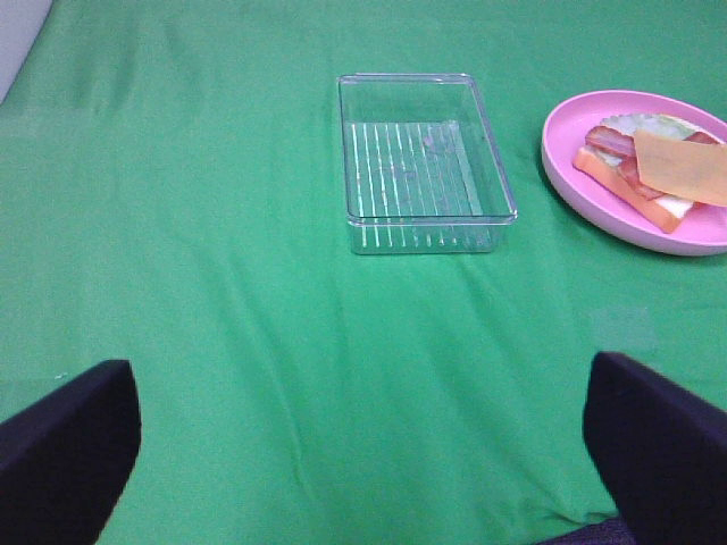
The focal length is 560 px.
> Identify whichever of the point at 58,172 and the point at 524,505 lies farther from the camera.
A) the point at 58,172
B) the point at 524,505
A)
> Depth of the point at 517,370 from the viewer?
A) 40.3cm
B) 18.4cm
A)
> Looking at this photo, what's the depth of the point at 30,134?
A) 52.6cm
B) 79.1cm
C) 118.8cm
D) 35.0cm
A)
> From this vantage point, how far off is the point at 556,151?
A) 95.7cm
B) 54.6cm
B)
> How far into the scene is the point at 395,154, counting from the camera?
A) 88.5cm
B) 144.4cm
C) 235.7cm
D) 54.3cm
D)
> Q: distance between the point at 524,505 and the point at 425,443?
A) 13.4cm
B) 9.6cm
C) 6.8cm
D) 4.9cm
C)
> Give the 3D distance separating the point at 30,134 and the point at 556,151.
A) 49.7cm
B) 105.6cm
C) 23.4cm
A)
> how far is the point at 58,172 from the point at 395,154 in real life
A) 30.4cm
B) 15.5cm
A)
